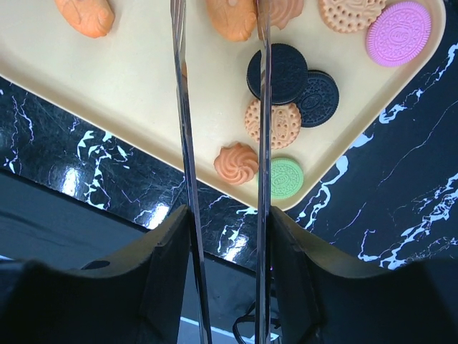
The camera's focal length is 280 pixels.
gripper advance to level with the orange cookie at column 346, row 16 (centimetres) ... 13.3
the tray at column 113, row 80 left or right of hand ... left
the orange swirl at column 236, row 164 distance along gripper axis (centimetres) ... 9.2
